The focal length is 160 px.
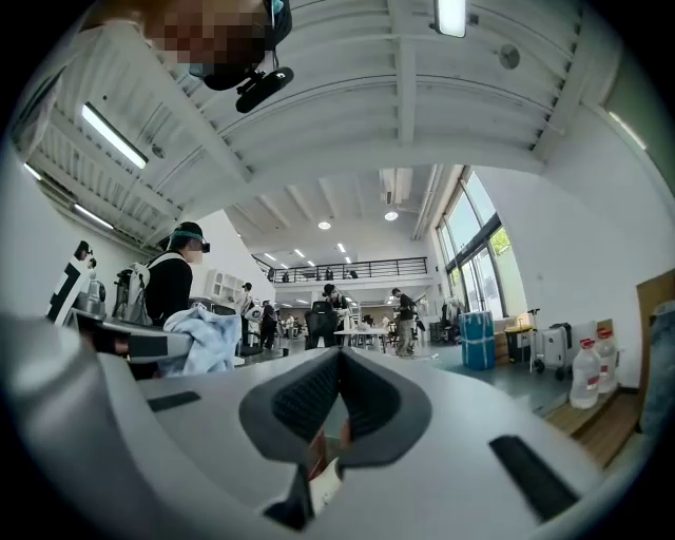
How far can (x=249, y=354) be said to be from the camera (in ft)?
5.732

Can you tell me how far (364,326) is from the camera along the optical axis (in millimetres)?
1842

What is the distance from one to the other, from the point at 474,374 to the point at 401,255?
18.862 ft

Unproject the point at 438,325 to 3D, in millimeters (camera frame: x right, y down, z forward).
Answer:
(3645, 2098, 5300)

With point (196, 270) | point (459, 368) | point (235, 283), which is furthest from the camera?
point (235, 283)

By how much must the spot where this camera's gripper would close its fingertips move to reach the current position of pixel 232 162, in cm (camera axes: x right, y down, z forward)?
(-129.6, -133.4, 137.6)

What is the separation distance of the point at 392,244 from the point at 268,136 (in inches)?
258.44

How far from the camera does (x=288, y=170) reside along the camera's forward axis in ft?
5.411

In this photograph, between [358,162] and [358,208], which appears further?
[358,208]

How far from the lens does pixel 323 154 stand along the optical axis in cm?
156.9

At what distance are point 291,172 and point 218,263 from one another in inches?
134.45

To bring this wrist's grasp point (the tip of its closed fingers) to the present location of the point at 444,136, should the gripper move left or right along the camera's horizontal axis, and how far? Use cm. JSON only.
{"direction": "right", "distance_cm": 114.0}

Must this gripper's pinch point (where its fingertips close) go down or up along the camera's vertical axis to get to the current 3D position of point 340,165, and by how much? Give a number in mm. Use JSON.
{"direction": "up", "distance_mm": 1164}

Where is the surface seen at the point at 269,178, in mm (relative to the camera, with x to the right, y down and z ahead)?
(-877, -1112, 1701)

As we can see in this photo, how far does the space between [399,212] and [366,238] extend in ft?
6.451

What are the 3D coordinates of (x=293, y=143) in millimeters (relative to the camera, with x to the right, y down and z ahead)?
(-537, -1421, 1490)

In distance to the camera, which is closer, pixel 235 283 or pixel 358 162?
pixel 358 162

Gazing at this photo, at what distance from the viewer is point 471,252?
12.352 feet

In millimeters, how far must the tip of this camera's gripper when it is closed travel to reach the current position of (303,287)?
7494

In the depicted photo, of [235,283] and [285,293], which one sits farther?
[285,293]

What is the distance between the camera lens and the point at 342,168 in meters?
1.564

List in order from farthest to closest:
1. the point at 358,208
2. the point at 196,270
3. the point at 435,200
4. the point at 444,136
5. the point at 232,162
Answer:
the point at 358,208 > the point at 435,200 > the point at 196,270 > the point at 232,162 > the point at 444,136

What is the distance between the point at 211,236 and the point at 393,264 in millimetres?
6698

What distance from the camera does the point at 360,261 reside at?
7138 mm

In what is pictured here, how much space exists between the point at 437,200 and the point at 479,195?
6.314ft

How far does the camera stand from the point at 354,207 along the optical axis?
6969 mm

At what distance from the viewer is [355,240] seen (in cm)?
732.7
